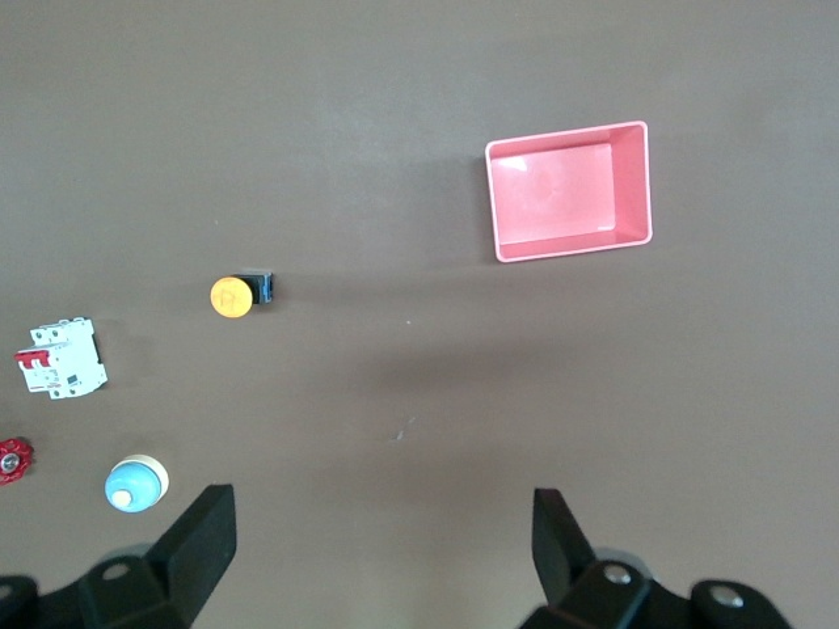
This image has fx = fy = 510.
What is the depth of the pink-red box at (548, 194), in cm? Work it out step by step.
Real size ~ 15.0 cm
Opposite edges: (490, 202), (649, 182)
Size in pixels = sqrt((649 - 490)**2 + (202 - 182)**2) = 160 px
Distance from the camera = focal length * real size / size in pixels = 510 * 15.0 / 160 = 47.8 cm
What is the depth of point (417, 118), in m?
0.509
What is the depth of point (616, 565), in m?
0.108
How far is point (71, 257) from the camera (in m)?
0.543
